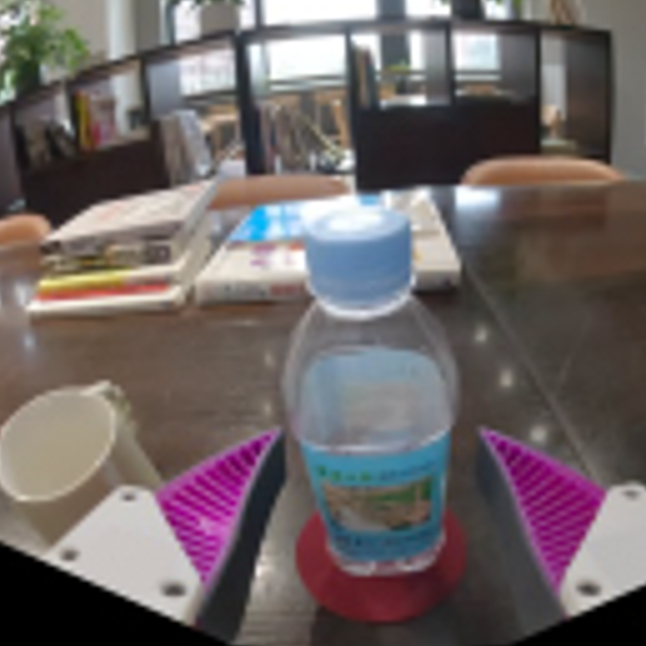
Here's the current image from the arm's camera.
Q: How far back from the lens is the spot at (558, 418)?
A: 26.7 centimeters
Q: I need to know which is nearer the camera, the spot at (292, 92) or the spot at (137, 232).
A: the spot at (137, 232)
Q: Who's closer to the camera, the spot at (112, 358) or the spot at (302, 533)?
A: the spot at (302, 533)
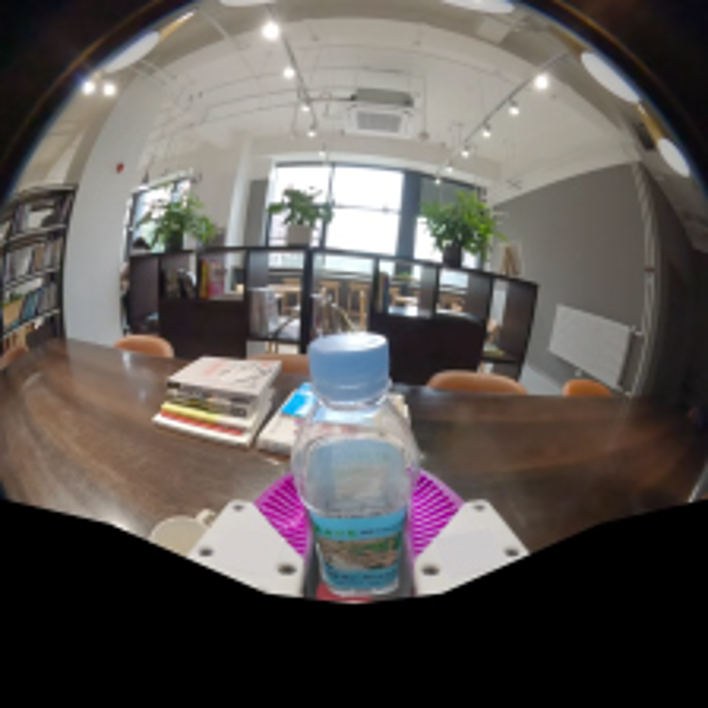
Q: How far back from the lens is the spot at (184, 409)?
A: 49.8 centimeters
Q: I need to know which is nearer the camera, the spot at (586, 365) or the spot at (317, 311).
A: the spot at (317, 311)
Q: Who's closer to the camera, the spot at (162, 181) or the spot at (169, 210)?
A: the spot at (169, 210)
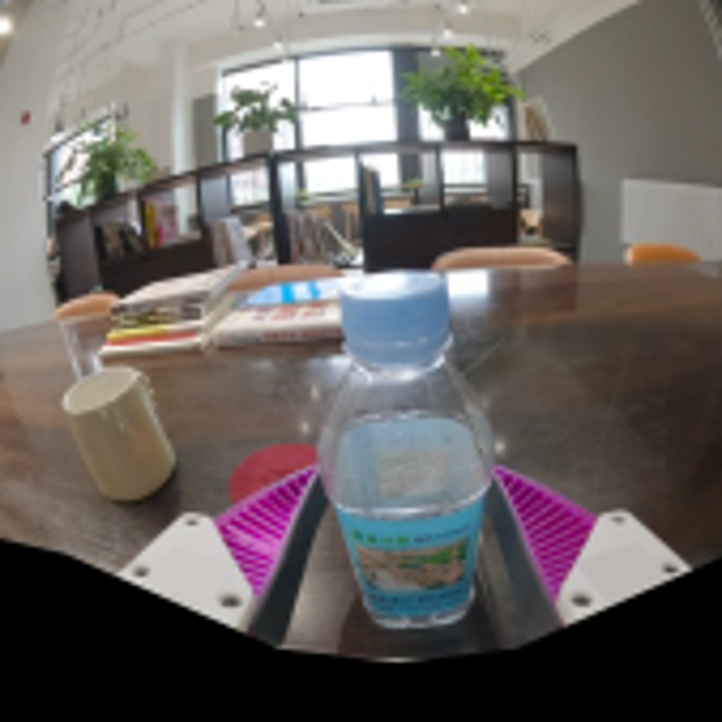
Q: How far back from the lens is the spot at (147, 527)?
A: 23.0 centimeters
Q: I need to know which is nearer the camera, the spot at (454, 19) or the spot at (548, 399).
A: the spot at (548, 399)
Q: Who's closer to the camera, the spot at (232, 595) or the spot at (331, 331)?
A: the spot at (232, 595)
